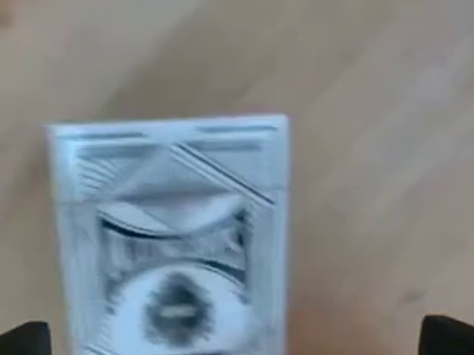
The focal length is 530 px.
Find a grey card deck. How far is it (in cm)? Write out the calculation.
Position in the image: (170, 259)
Edge pixels: (60, 269), (285, 259)
Size in the image = √((285 - 60)² + (269 - 259)²) = 225 px
Real size ≈ 6.6 cm
Distance = focal length · real size / size in the image = 530 · 6.6 / 225 = 15.5 cm
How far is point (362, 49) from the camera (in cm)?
15.9
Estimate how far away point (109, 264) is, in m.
0.150
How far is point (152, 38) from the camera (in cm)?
15.0
